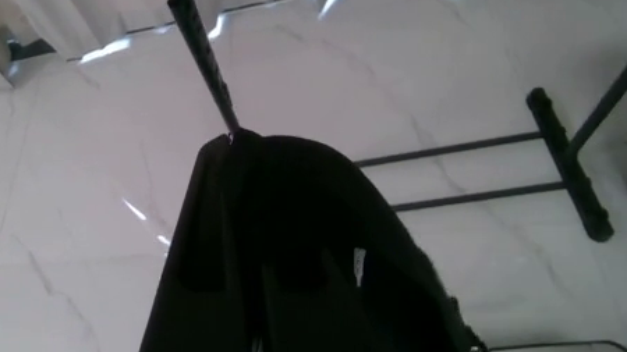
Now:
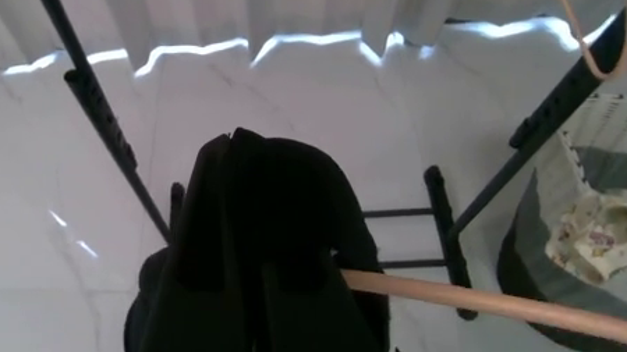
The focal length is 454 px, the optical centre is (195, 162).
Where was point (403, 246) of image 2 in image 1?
[513, 174]
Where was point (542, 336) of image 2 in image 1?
out of view
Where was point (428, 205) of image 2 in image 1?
[535, 129]
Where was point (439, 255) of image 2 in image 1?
[556, 178]
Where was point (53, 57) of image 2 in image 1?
[126, 41]
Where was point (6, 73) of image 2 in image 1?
[81, 61]
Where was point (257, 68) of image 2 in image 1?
[325, 20]
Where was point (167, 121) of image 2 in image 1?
[243, 84]
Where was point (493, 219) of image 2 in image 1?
[617, 134]
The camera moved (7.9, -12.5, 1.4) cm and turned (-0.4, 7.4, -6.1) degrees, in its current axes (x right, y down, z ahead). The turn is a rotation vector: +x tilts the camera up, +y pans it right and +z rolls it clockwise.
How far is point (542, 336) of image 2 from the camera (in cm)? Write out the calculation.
Match in image 1: out of view, so can't triangulate
Estimated depth ≈ 102.1 cm
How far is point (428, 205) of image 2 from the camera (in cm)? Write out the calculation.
Match in image 1: (535, 129)
Lens distortion: small
With the camera's turn undone = (535, 129) rotated by (0.4, -7.4, 6.1) degrees = (453, 159)
Parallax in y = 159 - 205 = -46 px
Pixels from centre = 159 - 162 = -3 px
Depth = (focal length * move down - pixels from centre * move ahead) / parallax = (454 * (-12.5) - (-3) * 1.4) / (-46) = (-5675 - (-4.2)) / (-46) = -5670.8 / (-46) = 123.3 cm
